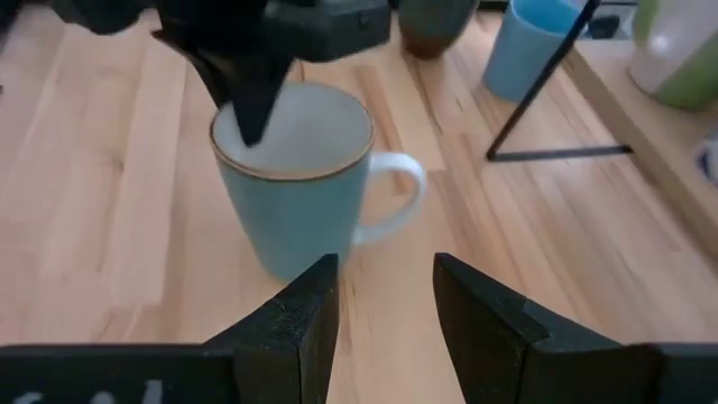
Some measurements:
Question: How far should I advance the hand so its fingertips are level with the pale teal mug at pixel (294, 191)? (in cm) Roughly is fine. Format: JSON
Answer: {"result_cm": 8}

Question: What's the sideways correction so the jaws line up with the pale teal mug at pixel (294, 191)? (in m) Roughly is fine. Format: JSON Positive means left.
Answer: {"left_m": 0.04}

